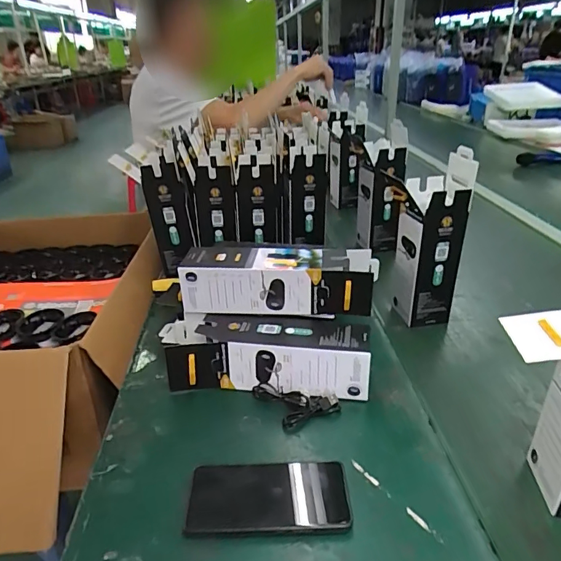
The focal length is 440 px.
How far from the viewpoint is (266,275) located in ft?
1.98

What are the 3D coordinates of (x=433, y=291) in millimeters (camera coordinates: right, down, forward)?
(253, 19, 729)

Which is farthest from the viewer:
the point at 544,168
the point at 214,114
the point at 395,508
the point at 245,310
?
the point at 544,168

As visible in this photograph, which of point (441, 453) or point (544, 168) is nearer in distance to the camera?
point (441, 453)

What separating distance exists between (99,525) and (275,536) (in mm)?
175

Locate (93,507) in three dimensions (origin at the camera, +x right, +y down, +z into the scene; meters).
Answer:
(-0.192, 0.233, 0.450)

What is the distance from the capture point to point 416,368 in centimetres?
72.0

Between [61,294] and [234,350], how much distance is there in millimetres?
596

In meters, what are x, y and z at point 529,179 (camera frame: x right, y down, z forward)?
(1.063, -0.431, 1.875)

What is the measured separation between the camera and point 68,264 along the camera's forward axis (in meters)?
1.21

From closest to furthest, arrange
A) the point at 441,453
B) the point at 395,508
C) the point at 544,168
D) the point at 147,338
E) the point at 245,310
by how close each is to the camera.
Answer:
the point at 395,508 < the point at 441,453 < the point at 245,310 < the point at 147,338 < the point at 544,168

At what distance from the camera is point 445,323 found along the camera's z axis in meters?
0.76

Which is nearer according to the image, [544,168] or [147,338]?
[147,338]

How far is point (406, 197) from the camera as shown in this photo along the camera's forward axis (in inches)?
26.37

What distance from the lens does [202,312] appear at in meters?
0.64

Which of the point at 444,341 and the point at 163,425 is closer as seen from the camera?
the point at 163,425

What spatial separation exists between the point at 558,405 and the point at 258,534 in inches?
12.74

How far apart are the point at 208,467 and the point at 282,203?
0.50 m

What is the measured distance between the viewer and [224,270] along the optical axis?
0.61 m

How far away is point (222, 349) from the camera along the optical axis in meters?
0.58

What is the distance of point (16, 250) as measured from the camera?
135.9cm

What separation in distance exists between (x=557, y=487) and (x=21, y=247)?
1.45m

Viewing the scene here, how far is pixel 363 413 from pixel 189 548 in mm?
260
